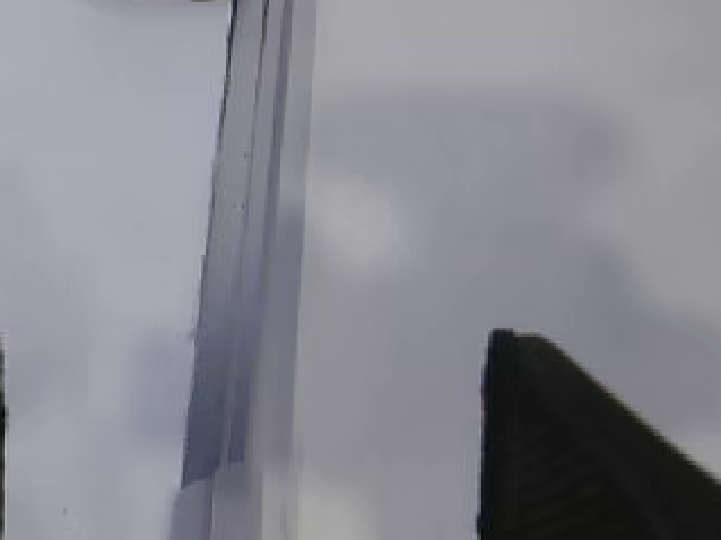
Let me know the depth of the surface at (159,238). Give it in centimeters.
~33.3 cm
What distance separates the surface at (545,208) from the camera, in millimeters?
~368 mm
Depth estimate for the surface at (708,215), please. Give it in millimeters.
~376 mm
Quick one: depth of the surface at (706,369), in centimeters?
~34.9 cm
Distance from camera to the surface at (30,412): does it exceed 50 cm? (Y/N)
N
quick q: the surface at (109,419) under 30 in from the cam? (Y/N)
Y
